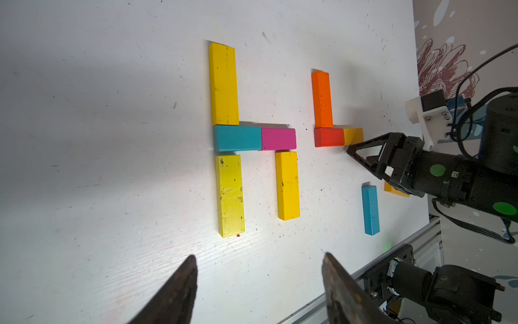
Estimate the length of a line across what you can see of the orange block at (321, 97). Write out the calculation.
True span ≈ 8.8 cm
Opposite edges: (320, 71), (324, 127)
Span in pixels = sqrt((324 - 320)^2 + (127 - 71)^2) = 56 px
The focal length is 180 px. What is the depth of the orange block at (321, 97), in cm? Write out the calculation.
Distance = focal length * true span / span in pixels = 180 * 8.8 / 56 = 28.3 cm
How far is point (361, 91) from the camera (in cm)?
38.1
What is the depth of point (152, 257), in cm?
18.3
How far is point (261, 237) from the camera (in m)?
0.25
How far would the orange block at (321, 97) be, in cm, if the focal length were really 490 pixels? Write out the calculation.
Distance = focal length * true span / span in pixels = 490 * 8.8 / 56 = 77.0 cm
